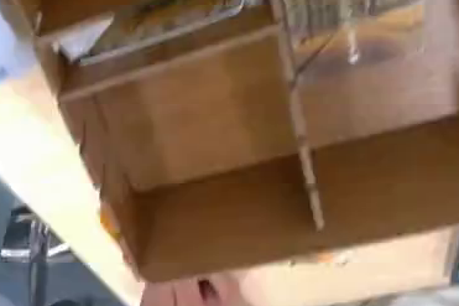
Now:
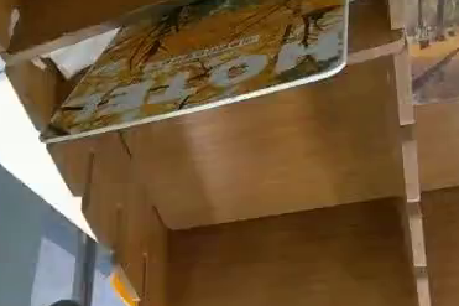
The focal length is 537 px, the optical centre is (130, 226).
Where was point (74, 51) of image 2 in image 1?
[78, 39]
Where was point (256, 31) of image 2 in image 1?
[195, 7]
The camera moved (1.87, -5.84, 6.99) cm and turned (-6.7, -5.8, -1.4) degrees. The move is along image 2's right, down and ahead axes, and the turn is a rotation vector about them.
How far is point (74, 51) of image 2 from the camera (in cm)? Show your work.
Same point in image 1: (78, 39)
Lens distortion: small
Without the rotation = (78, 39) rotated by (6.7, 5.8, 1.4) degrees = (137, -34)
Disparity in y = -34 − 51 = -85 px
Pixels from centre = -34 − 226 = -260 px
Depth = (focal length × move down − pixels from centre × move ahead) / disparity = (537 × (-5.84) − (-260) × 6.99) / (-85) = (-3136.08 − (-1817.4)) / (-85) = -1318.68 / (-85) = 15.5 cm
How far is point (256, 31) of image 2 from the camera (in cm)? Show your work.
Same point in image 1: (195, 7)
Lens distortion: small
Without the rotation = (195, 7) rotated by (6.7, 5.8, 1.4) degrees = (263, -73)
Disparity in y = -73 − 31 = -104 px
Pixels from centre = -73 − 226 = -299 px
Depth = (focal length × move down − pixels from centre × move ahead) / disparity = (537 × (-5.84) − (-299) × 6.99) / (-104) = (-3136.08 − (-2090.01)) / (-104) = -1046.07 / (-104) = 10.1 cm
